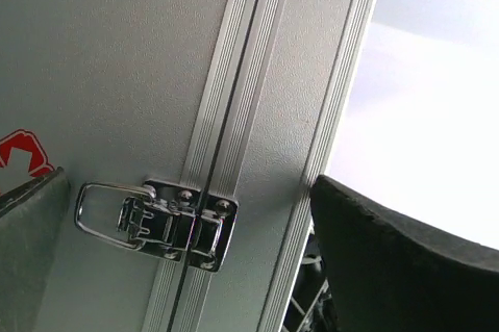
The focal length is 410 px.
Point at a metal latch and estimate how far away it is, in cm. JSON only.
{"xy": [165, 225], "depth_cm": 14.6}
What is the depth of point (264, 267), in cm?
15.1
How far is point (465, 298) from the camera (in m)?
0.06
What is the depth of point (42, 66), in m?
0.15
